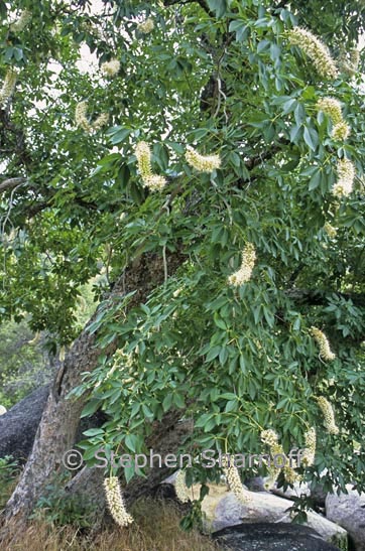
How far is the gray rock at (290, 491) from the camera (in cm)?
505.9
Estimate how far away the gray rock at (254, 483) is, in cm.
501.6
